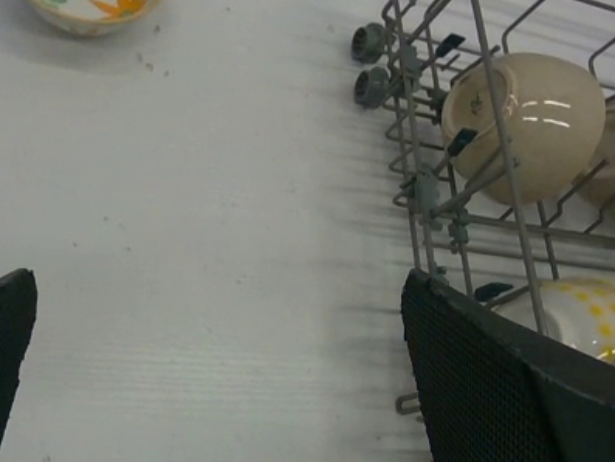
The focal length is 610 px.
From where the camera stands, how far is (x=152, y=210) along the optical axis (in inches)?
16.35

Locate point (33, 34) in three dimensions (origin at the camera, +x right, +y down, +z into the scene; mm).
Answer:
(-203, -145, 422)

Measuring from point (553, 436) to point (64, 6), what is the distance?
45.4 centimetres

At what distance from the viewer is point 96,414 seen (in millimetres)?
355

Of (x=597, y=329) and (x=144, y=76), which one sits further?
(x=144, y=76)

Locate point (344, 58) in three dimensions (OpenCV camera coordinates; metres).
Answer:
(0.032, -0.154, 0.540)

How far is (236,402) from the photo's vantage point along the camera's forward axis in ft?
1.292

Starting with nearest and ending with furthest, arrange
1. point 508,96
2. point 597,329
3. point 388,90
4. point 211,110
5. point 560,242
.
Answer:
point 597,329 → point 508,96 → point 211,110 → point 388,90 → point 560,242

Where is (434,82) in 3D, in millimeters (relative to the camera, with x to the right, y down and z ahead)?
(107, -127, 525)

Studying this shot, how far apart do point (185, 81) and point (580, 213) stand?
1.188ft

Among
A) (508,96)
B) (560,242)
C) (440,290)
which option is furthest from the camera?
(560,242)

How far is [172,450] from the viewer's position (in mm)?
367

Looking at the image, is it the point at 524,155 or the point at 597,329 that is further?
the point at 524,155

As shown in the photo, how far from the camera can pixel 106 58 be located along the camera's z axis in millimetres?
441

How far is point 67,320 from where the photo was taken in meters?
0.366

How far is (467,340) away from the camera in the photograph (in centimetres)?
11.1

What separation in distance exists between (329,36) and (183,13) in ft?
0.439

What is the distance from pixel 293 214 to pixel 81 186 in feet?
0.517

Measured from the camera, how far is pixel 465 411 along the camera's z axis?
0.112m

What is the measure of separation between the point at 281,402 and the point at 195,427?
0.060 meters

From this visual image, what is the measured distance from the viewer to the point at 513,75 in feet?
1.397

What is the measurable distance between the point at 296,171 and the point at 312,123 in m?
0.050

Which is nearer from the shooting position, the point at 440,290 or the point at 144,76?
the point at 440,290
